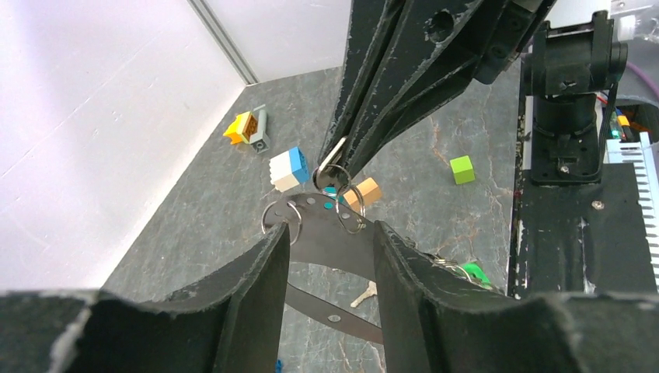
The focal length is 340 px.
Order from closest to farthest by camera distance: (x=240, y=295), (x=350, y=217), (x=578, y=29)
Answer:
(x=240, y=295) → (x=350, y=217) → (x=578, y=29)

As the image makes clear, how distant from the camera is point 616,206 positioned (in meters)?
0.355

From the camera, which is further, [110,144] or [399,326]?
[110,144]

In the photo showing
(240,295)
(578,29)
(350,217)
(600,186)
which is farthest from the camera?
(600,186)

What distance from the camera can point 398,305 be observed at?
0.290 ft

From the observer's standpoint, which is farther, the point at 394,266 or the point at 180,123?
the point at 180,123

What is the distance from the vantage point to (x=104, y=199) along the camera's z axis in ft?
2.241

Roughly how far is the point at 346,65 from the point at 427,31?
0.033 meters

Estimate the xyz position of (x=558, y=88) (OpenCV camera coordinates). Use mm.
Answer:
(239, -106, 355)

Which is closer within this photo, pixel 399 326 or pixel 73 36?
pixel 399 326

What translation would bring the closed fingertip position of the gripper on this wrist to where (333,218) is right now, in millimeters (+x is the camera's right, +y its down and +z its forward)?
(1, -4, 10)

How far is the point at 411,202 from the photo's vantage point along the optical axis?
1.549ft

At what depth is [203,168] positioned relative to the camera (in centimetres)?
77.1

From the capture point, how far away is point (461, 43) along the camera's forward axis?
0.137m

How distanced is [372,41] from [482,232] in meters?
0.344

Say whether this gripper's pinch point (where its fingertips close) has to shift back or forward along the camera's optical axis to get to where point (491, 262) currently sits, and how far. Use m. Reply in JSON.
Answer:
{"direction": "forward", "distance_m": 0.226}

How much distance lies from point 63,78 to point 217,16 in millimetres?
396

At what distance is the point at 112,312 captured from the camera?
0.035 metres

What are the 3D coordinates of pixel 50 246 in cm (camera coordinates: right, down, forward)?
(-52.0, 10.8, 60.9)

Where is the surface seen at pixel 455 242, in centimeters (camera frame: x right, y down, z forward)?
(14.7, 6.6, 40.8)

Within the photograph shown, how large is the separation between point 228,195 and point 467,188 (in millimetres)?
441

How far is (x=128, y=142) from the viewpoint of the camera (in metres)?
0.720

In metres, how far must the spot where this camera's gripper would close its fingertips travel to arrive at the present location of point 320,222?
0.012

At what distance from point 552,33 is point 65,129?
2.578 ft

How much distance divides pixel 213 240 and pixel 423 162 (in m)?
0.385

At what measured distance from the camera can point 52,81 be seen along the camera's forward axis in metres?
0.607

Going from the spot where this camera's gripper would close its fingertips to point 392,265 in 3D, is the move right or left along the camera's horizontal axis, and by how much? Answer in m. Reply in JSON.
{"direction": "right", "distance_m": 0.019}
